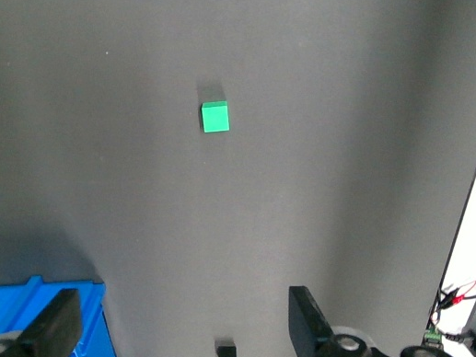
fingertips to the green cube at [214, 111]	363 mm
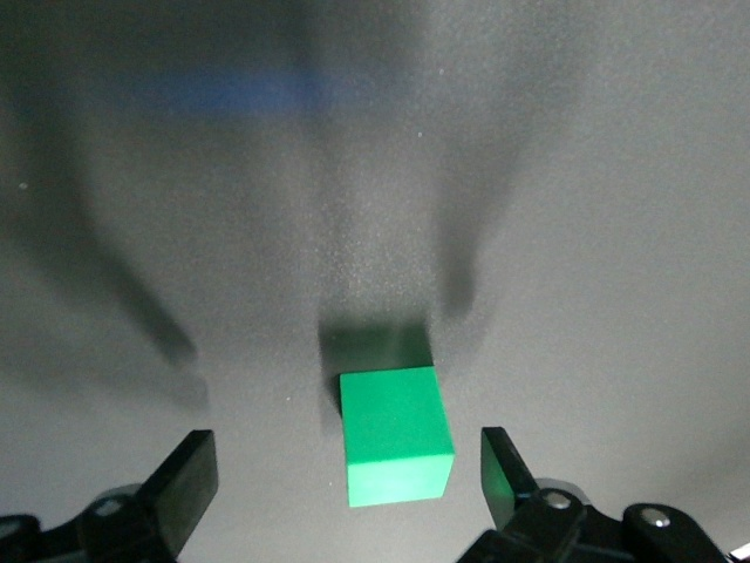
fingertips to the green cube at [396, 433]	27 mm
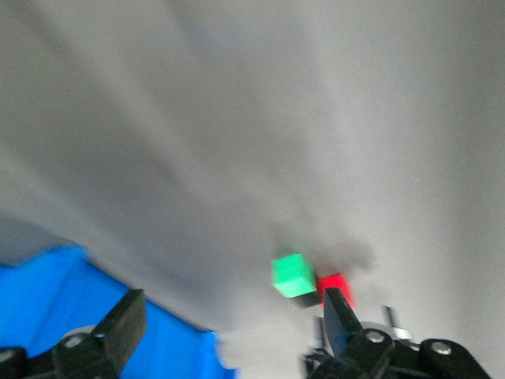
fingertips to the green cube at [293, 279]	193 mm
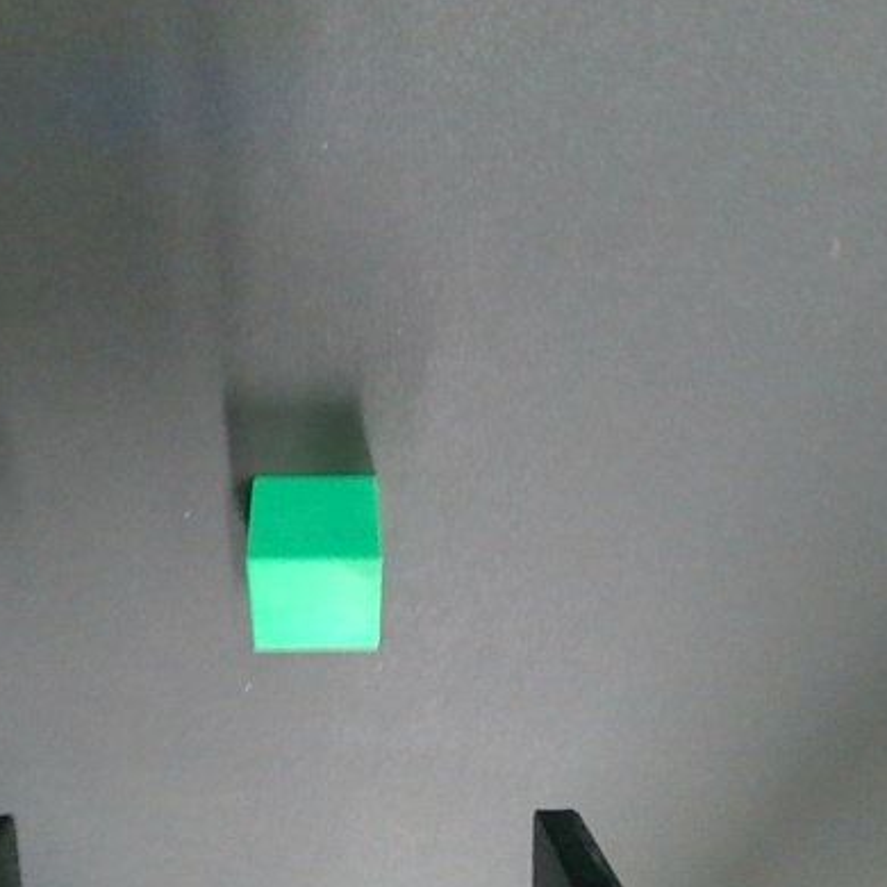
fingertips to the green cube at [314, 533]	91 mm
